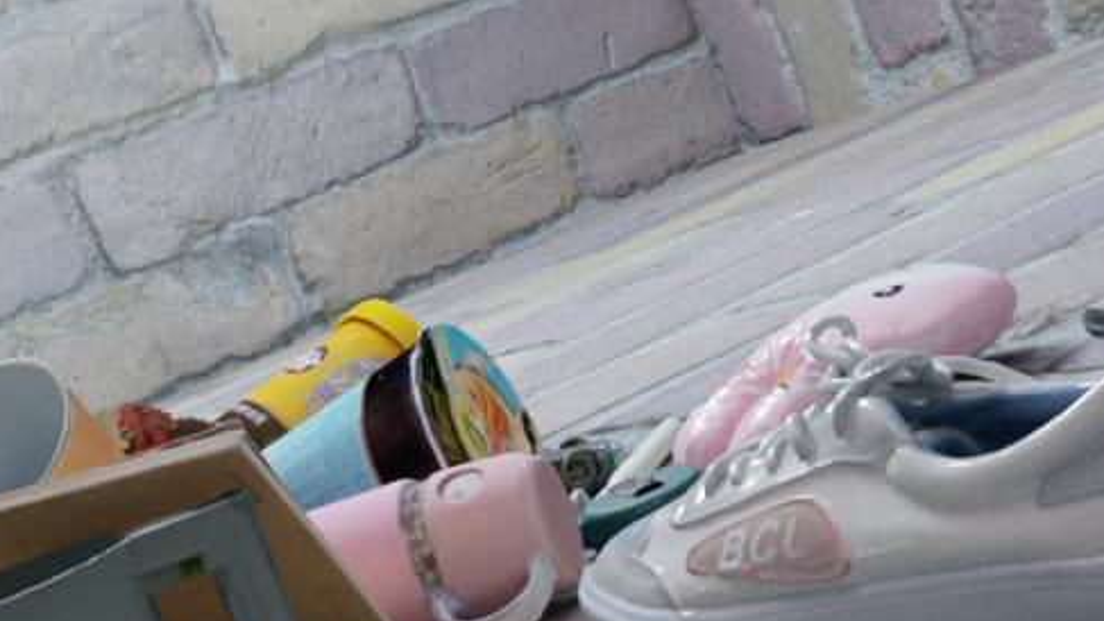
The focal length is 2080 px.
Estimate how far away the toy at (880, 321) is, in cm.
92.9
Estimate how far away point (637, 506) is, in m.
0.841
